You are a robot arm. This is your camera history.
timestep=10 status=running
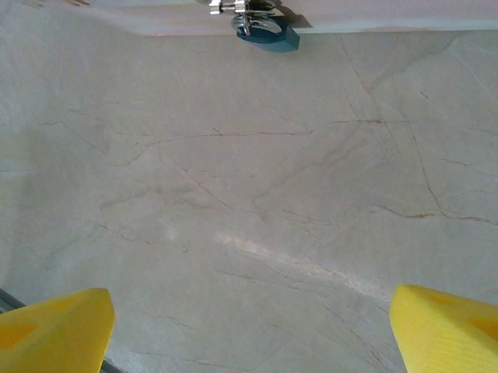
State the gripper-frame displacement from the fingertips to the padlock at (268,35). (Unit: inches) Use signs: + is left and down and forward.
(-0.3, -2.9, 3.2)
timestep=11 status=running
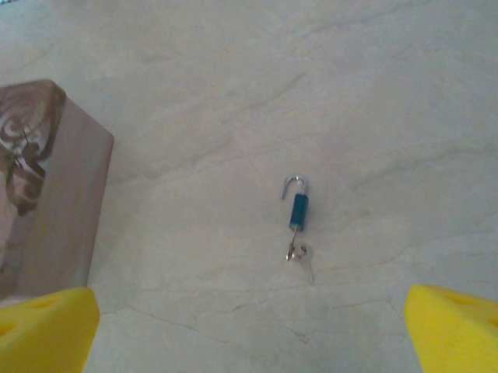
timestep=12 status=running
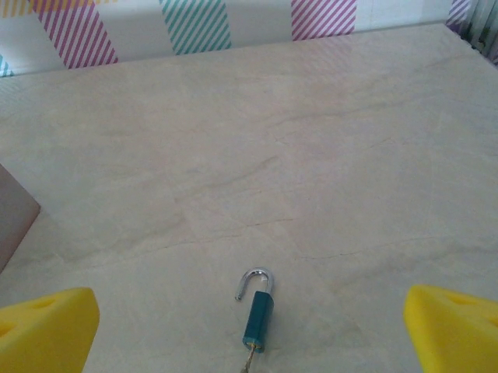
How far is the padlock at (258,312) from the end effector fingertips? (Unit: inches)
2.9
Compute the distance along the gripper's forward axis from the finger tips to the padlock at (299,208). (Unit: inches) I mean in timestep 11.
5.2
